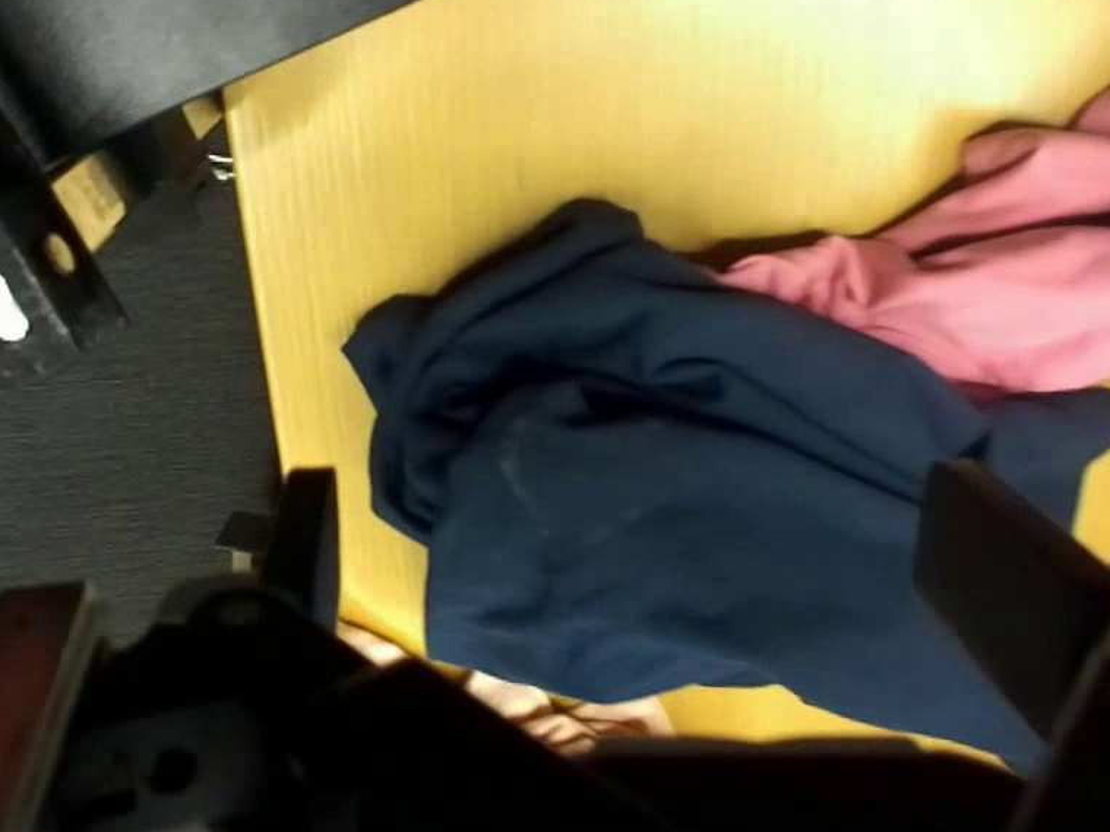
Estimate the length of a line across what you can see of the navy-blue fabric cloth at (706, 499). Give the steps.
Physical size ≈ 13.7 cm
Endpoints: (651, 692), (764, 298)
Apparent size = √((764 - 651)² + (692 - 298)²) = 410 px
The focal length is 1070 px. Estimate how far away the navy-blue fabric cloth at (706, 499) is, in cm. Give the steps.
Depth = focal length · physical size / apparent size = 1070 · 13.7 / 410 = 35.8 cm
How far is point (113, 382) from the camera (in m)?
1.29
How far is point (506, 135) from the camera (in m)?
0.39
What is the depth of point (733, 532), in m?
0.34
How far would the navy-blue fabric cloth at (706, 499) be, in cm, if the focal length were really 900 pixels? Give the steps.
Depth = focal length · physical size / apparent size = 900 · 13.7 / 410 = 30.1 cm
